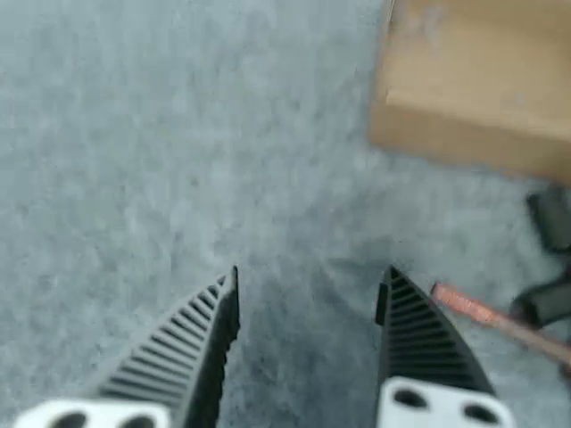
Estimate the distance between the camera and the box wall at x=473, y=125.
Looks like 0.202 m.

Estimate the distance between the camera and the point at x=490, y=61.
Looks like 0.252 m.

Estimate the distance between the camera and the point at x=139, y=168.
Looks like 0.206 m.

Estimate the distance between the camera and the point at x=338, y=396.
Looks like 0.162 m.

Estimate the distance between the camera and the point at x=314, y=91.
Looks like 0.232 m.

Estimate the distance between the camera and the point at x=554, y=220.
Looks like 0.197 m.

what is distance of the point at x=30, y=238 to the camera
0.186 m, roughly.

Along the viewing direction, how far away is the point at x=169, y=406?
Close to 0.075 m.

